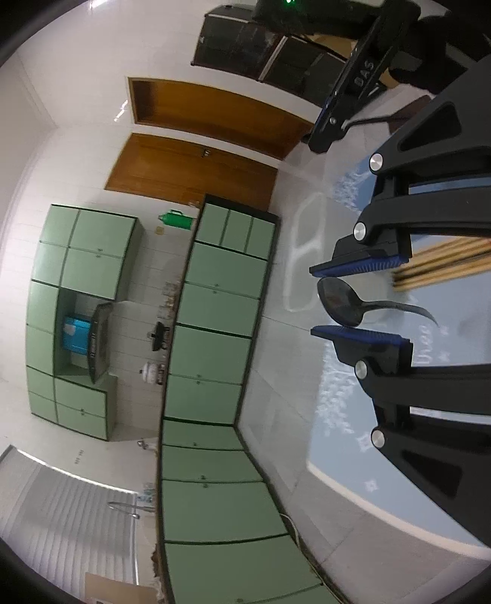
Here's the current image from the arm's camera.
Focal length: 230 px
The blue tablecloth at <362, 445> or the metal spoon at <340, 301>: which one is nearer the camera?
The metal spoon

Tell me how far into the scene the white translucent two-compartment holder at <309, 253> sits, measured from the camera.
27 centimeters

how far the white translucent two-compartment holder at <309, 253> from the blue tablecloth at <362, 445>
26 centimeters

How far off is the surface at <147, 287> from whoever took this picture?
230 centimeters

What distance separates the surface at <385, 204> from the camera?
7 centimeters

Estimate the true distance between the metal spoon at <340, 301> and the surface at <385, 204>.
6 centimeters

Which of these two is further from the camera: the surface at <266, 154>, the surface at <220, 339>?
The surface at <266, 154>

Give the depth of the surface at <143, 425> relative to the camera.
229 centimeters

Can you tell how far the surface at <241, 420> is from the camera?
206 centimeters

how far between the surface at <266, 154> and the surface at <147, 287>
216 centimeters

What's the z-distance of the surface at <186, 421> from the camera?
195 centimeters

